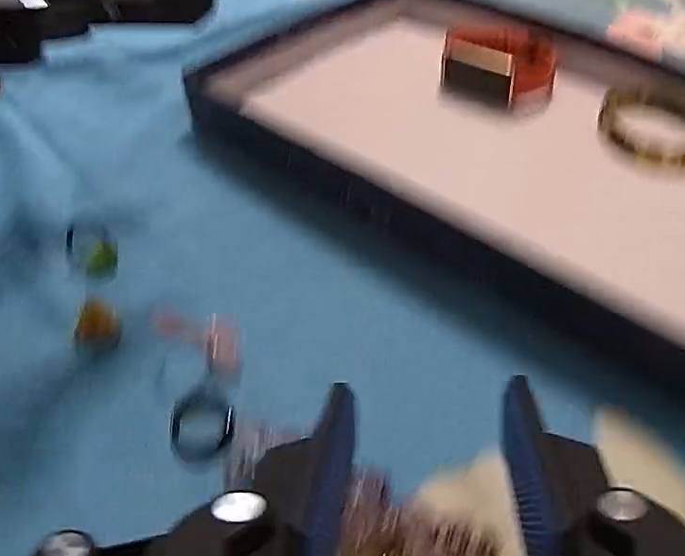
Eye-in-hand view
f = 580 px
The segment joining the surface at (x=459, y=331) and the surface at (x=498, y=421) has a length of 38 millimetres.
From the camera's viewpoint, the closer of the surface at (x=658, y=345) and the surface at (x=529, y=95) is the surface at (x=658, y=345).
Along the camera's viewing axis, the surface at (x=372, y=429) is 179 millimetres out.
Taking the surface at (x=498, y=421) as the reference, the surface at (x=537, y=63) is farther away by 136 millimetres.
